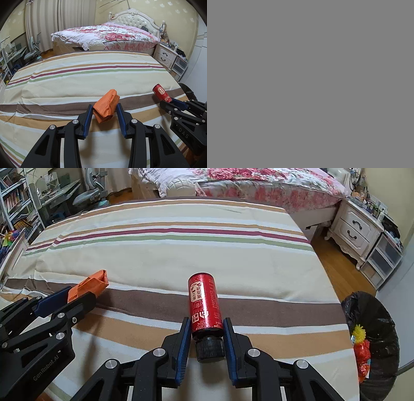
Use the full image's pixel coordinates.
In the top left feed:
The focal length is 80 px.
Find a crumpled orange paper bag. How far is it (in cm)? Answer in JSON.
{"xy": [106, 108], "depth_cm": 10.9}
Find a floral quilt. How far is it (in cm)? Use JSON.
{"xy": [110, 34], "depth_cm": 59.6}
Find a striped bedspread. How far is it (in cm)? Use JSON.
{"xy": [83, 77], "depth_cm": 20.3}
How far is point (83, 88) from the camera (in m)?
0.18
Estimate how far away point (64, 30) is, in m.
1.18
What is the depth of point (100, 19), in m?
2.31
